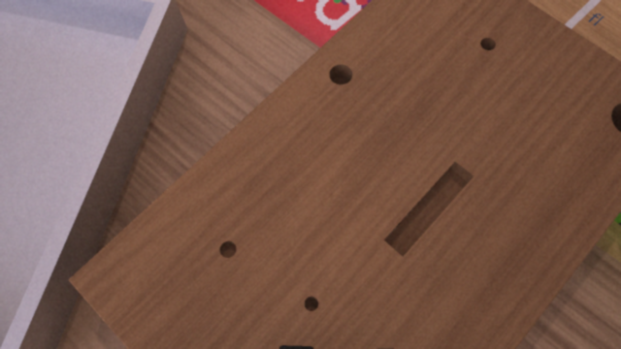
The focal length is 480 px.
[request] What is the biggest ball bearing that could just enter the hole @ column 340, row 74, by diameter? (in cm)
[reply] 0.9 centimeters.
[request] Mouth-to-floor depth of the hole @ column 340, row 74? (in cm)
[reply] 0.9 centimeters.
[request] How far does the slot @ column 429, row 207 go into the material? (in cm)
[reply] 0.7 centimeters.
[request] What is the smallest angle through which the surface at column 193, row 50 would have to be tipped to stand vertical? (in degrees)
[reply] 90°.
